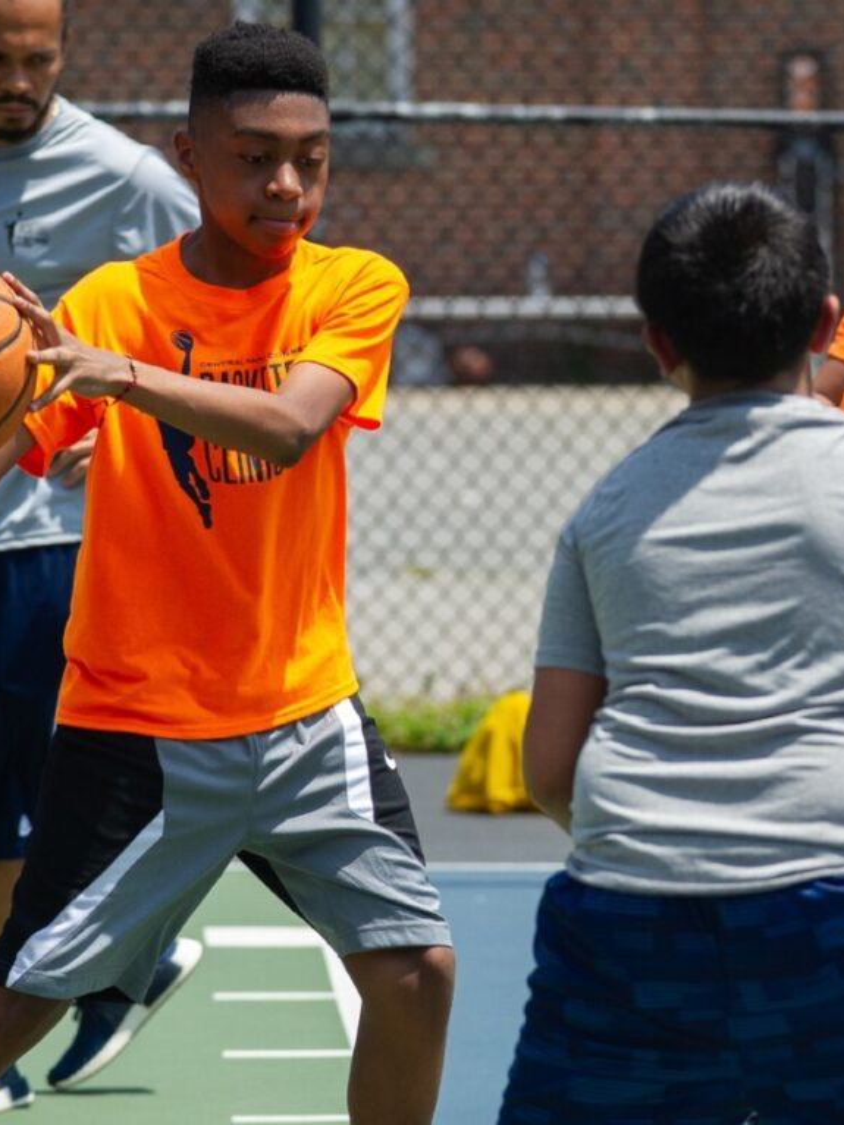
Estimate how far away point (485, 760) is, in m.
15.812
